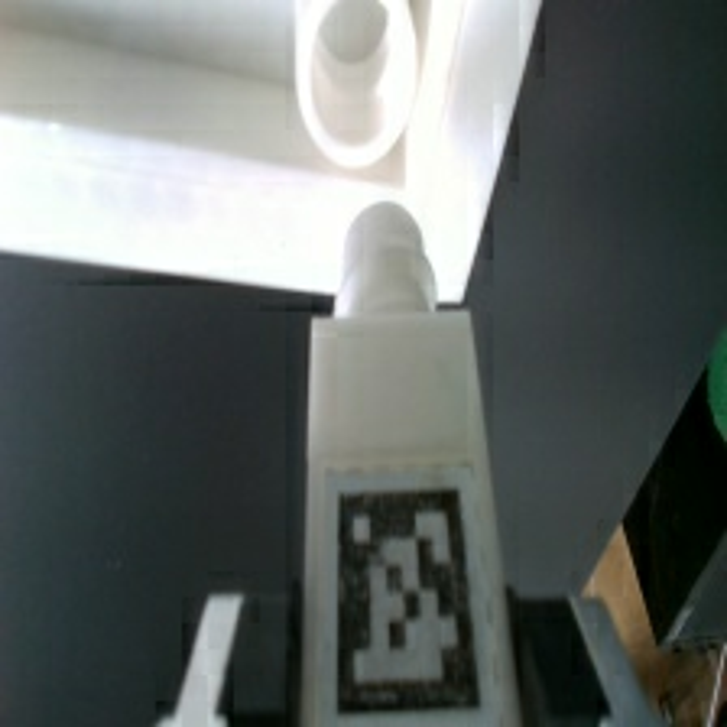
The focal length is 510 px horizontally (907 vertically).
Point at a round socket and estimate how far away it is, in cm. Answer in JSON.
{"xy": [358, 66], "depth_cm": 16.0}
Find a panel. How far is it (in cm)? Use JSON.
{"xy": [163, 196], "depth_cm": 14.7}
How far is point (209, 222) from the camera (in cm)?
15.3
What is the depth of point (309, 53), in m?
0.137
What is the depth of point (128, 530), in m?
0.256
